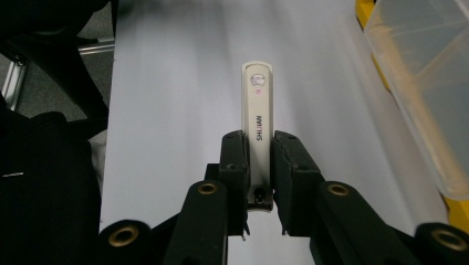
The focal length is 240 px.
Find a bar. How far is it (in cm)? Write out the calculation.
Location: (258, 94)
Opposite edges: (256, 61), (259, 209)
Size in the image = sqrt((259 - 256)^2 + (209 - 61)^2) = 148 px
Actual size ≈ 5.7 cm
Distance = focal length * actual size / size in the image = 240 * 5.7 / 148 = 9.2 cm
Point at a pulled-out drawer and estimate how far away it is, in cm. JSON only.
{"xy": [426, 83], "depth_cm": 23.1}
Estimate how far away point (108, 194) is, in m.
0.25
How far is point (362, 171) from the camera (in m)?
0.24
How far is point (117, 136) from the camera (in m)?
0.27
